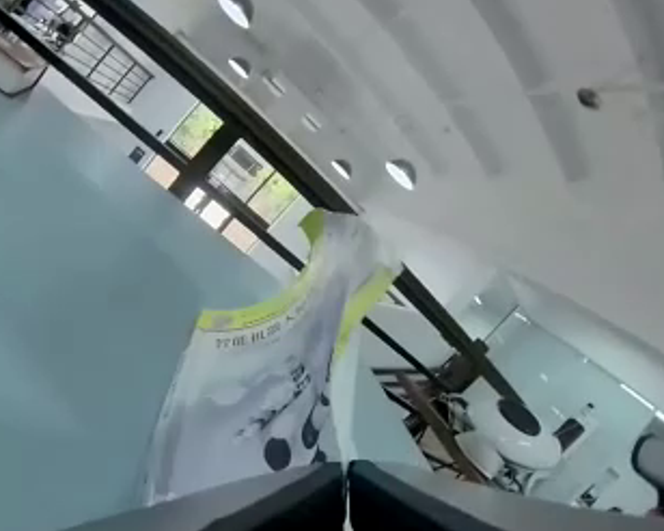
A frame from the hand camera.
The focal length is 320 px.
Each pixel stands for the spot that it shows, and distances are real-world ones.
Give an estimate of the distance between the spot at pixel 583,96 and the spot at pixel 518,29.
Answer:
Roughly 1.53 meters in a straight line.
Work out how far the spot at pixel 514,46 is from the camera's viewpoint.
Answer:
3.02 meters, roughly.
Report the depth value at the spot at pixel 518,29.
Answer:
Somewhere near 2.83 meters.
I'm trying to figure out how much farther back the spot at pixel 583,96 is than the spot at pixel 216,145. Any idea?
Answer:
That's about 1.08 meters.
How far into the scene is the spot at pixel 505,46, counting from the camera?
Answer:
3.09 meters.
